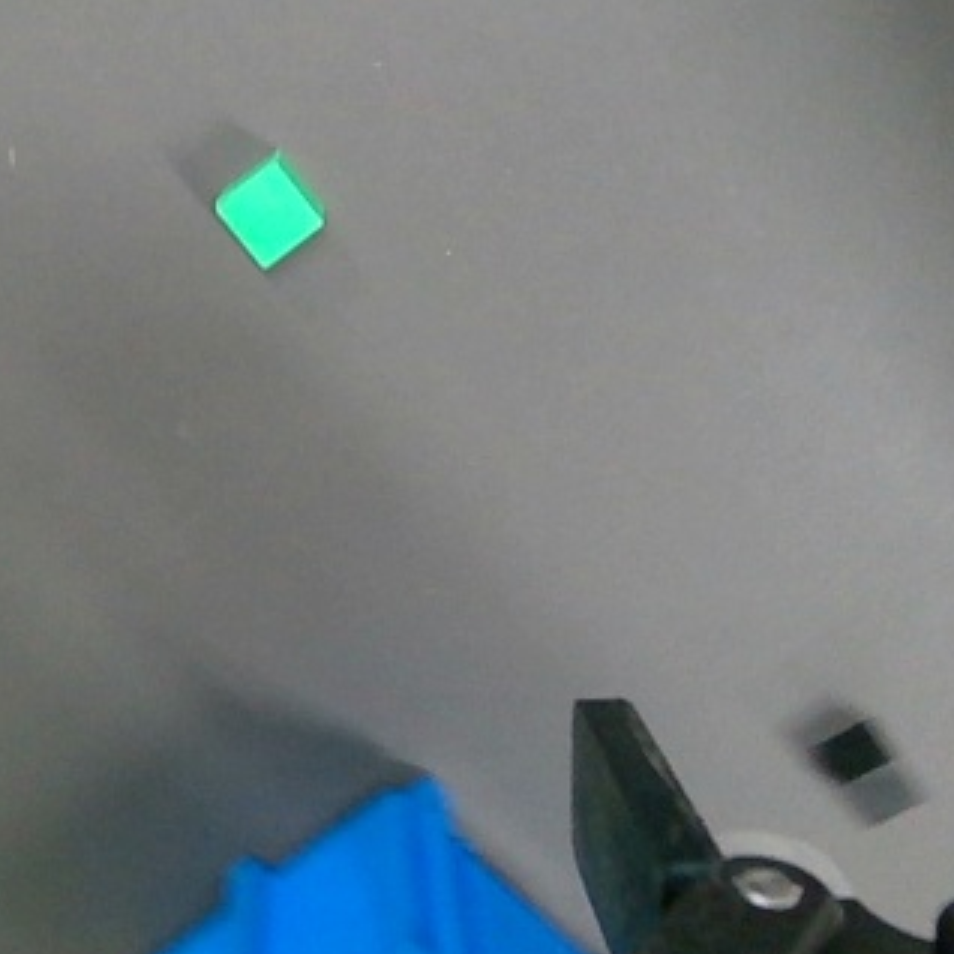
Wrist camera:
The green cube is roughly 4 cm across.
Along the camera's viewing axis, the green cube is 52 cm out.
